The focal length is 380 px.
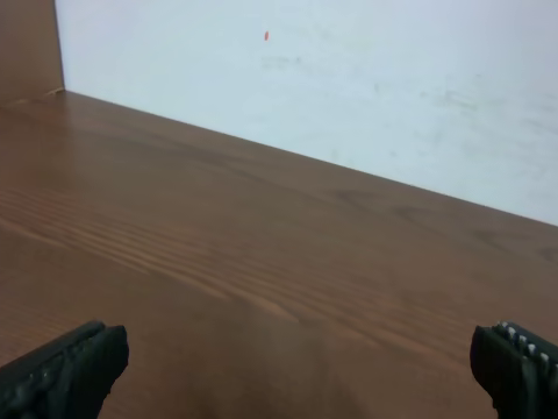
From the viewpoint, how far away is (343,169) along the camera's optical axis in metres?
0.61

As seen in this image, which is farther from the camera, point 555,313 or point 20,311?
point 555,313

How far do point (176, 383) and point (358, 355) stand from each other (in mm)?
140

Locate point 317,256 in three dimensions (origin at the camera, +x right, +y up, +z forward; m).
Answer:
(0.042, -0.050, 0.403)

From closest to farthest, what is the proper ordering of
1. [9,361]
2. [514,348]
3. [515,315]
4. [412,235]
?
[514,348]
[9,361]
[515,315]
[412,235]

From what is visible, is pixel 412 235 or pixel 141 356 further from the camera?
pixel 412 235

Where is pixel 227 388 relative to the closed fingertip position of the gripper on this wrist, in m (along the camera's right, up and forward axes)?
(-0.040, -0.089, 0.167)

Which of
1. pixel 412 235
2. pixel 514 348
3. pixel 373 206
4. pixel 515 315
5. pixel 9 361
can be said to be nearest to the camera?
pixel 514 348

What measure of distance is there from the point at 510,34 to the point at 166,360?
21.53 inches

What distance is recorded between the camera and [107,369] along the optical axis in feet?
0.30

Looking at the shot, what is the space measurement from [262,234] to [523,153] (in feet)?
1.35

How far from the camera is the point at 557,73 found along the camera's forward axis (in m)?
0.48

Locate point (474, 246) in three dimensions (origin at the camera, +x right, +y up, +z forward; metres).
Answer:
(0.256, -0.048, 0.476)

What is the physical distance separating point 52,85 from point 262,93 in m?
0.37

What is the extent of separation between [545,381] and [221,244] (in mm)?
344

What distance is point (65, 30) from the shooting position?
640 millimetres

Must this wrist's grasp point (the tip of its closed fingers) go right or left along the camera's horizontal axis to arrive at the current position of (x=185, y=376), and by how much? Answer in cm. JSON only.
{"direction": "left", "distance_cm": 6.9}

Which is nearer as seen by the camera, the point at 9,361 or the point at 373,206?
the point at 9,361

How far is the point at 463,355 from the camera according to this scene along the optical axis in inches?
12.49

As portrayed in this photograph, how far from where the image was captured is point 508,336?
0.270ft

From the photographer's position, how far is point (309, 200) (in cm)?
50.2

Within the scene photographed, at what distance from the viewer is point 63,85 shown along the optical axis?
27.06 inches

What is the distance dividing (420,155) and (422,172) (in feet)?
0.10

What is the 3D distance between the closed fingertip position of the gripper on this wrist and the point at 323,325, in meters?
0.24

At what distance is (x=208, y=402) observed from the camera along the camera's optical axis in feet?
0.82

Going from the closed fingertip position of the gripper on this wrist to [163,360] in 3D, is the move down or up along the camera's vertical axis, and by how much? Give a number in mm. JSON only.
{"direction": "down", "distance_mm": 73}

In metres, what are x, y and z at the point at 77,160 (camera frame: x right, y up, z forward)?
(-0.255, 0.063, 0.492)
